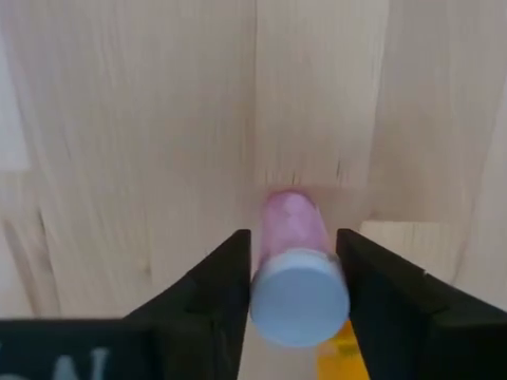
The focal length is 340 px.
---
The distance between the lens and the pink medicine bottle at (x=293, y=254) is 8.4cm.
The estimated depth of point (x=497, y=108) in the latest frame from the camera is 12.4cm.
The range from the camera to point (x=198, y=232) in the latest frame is 15.1cm.
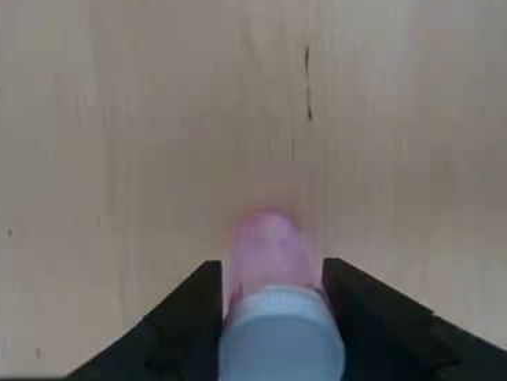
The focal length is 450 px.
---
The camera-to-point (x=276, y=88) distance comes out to 13.4cm.
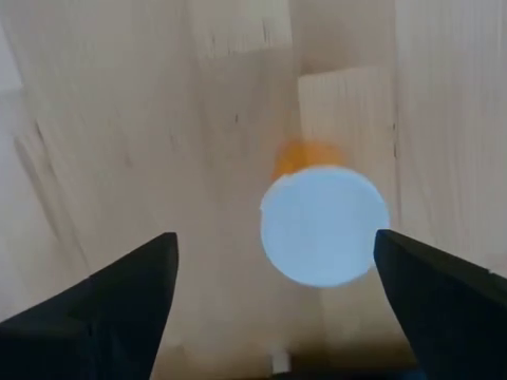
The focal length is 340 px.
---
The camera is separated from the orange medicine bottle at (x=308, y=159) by 17.7cm.
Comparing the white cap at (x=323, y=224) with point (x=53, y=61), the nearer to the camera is the white cap at (x=323, y=224).
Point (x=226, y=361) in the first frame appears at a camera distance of 6.9cm.
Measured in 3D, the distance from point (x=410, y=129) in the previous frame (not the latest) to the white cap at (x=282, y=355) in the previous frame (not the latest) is 8.2cm.
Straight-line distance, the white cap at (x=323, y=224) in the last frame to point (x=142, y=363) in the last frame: 6.8cm.
